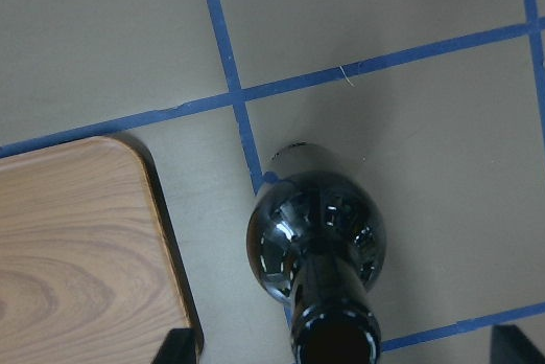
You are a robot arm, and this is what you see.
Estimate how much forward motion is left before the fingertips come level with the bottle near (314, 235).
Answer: Still 0.062 m.
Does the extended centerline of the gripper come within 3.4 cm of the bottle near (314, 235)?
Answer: yes
